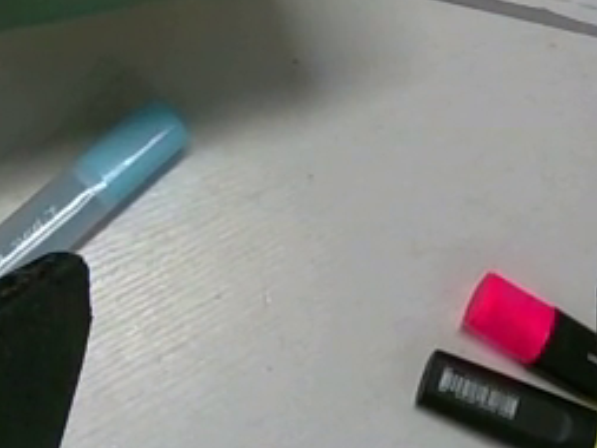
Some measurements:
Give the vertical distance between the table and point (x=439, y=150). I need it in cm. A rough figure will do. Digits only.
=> 0
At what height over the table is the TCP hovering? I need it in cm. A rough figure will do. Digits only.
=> 22
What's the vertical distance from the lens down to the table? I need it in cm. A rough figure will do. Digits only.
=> 36
